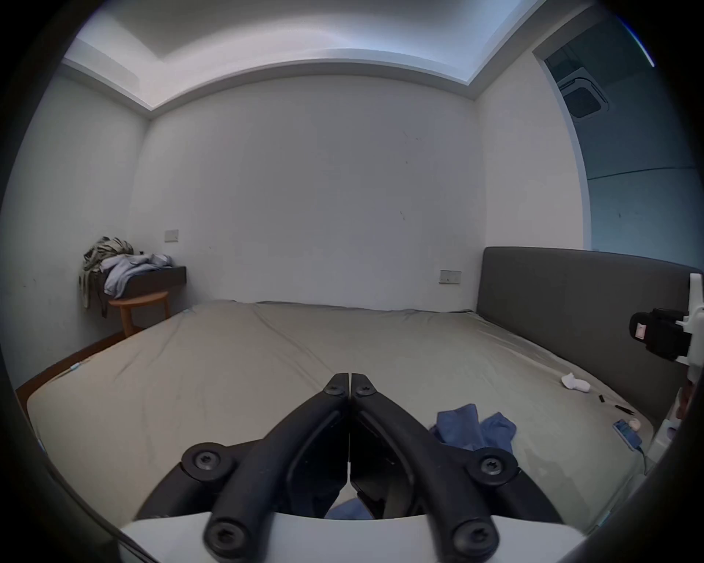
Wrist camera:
Question: What depth does the camera see pixel (214, 203) at?
Answer: About 1.24 meters

Question: For my depth test, please say which of pixel (264, 178) and pixel (444, 338) is the farther object.
Answer: Pixel (264, 178)

Question: From the camera, how far is pixel (354, 239)?
Answer: About 1.33 meters

Question: how far away is pixel (250, 122) from the camera in this shot
Answer: About 1.15 meters

Question: Tell me the distance from the viewpoint to pixel (318, 294).
Answer: About 1.38 meters

Question: Please tell me the depth of pixel (440, 245) as seen from the camera.
Answer: About 1.35 meters

Question: How long would a straight line from pixel (354, 239) to pixel (444, 338) be?
Answer: About 0.81 meters

Question: Could you tell me how far apart pixel (250, 122) and pixel (440, 245) really are?
Answer: About 1.70 meters

